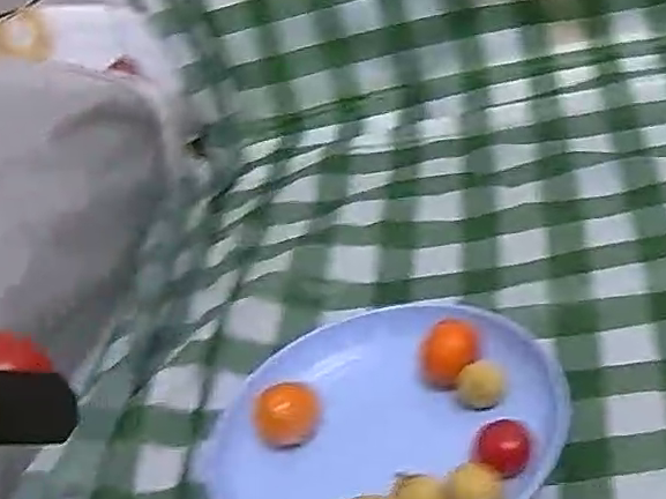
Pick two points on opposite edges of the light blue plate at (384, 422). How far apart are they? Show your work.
Actual span ≈ 20.0 cm
Edge pixels: (211, 432), (568, 412)
Span in pixels = √((568 - 211)² + (432 - 412)²) = 358 px
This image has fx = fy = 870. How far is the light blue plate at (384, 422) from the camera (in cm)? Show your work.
Distance from the camera = focal length × actual span / span in pixels = 870 × 20.0 / 358 = 48.6 cm
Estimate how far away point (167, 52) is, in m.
0.745
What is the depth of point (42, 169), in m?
0.596
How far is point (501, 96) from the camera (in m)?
0.739
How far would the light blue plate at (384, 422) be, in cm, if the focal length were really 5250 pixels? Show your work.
Distance from the camera = focal length × actual span / span in pixels = 5250 × 20.0 / 358 = 293.3 cm
